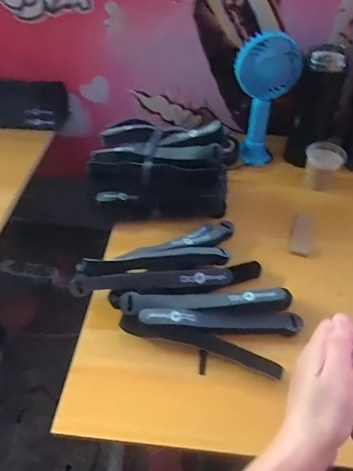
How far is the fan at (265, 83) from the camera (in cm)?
64.0
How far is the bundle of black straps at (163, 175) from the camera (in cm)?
57.3
